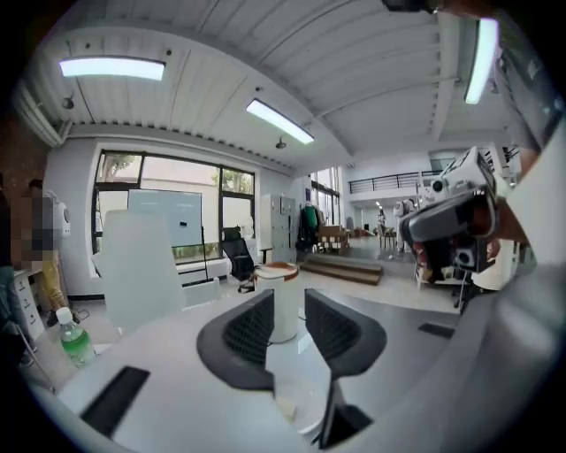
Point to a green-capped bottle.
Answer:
[72, 338]

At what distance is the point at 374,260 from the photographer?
2.522m

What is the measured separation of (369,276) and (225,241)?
8.689ft

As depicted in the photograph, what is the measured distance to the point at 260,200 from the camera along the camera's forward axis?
329.6 centimetres

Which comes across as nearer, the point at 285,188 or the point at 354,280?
the point at 354,280

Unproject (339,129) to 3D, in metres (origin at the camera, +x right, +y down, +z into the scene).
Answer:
(1.015, -1.813, 2.102)

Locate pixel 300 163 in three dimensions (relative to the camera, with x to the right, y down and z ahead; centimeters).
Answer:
(43.3, -180.9, 364.8)

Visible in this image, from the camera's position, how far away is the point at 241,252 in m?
2.167

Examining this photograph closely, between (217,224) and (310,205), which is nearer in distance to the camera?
(217,224)

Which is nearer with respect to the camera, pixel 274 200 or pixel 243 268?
pixel 243 268

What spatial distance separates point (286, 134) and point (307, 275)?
298.1 centimetres

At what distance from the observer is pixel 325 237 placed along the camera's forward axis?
3.762 metres

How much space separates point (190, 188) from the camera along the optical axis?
7.962 ft

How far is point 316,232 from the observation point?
4010mm

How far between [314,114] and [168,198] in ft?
8.387

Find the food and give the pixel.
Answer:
(286, 408)

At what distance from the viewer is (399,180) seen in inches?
139.12

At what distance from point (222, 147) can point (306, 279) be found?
10.823ft

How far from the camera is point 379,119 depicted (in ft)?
5.416
